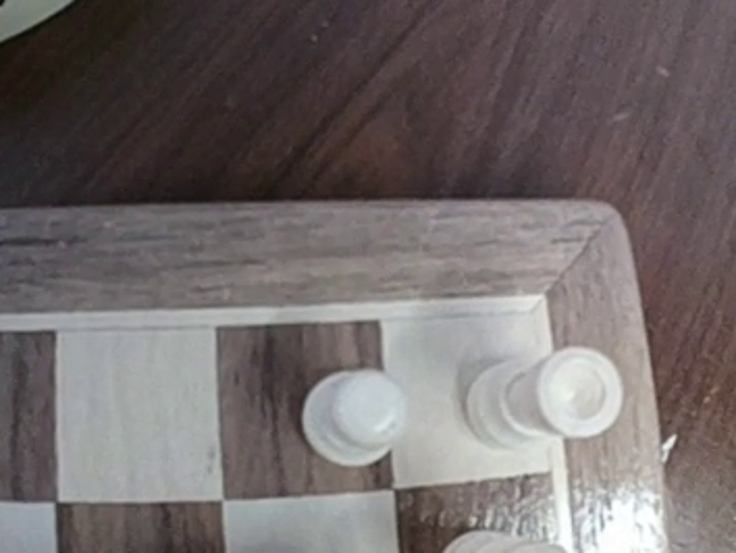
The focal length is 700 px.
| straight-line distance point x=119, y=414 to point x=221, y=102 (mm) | 81 |
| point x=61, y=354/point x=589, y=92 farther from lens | point x=589, y=92 |
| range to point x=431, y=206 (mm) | 135 |
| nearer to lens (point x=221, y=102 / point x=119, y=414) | point x=119, y=414 |
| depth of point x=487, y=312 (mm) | 131 |
